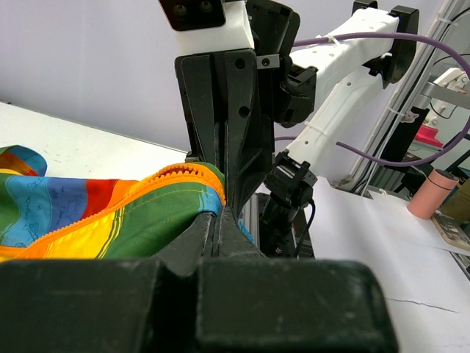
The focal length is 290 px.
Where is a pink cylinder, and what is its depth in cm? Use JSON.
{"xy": [439, 183], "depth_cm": 75.4}
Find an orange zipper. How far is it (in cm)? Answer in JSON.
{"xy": [183, 172], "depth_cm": 15.2}
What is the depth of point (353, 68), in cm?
41.4
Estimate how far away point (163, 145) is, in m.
0.79
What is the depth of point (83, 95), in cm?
77.2
